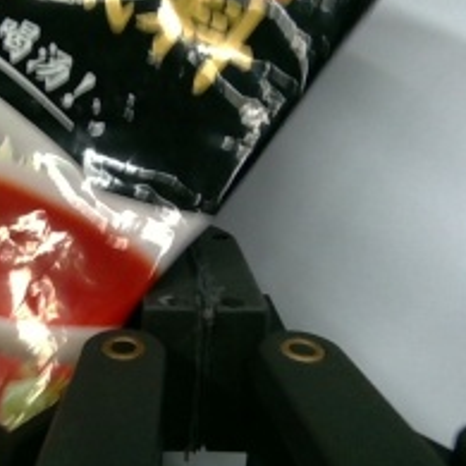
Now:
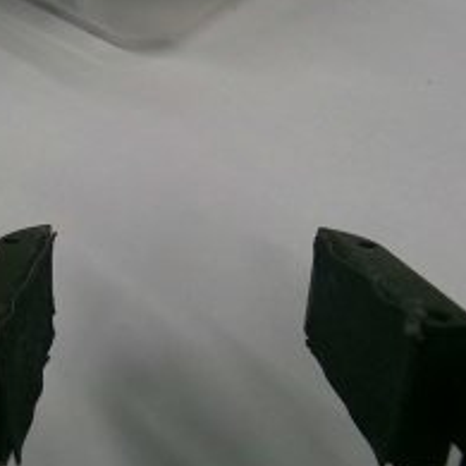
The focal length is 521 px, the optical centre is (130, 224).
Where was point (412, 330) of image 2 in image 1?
on the gripper
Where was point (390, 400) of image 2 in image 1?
on the gripper
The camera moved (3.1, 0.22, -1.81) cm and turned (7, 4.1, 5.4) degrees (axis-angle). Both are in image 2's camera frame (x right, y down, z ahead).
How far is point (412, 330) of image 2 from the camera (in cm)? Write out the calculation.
Same point in image 1: it moves with the camera, so can't triangulate
Depth by eye ~ 6.8 cm
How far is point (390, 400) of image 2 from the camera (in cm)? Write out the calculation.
Same point in image 1: it moves with the camera, so can't triangulate
Depth by eye ~ 7.2 cm
